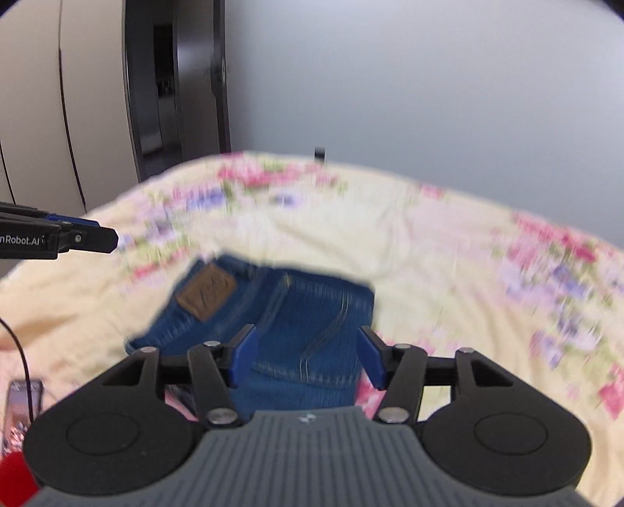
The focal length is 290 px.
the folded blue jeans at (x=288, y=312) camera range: 34.8 cm.
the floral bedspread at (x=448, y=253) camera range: 49.7 cm.
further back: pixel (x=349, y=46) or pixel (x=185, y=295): Pixel (x=349, y=46).
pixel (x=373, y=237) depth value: 53.6 cm.
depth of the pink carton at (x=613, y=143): No pink carton visible.
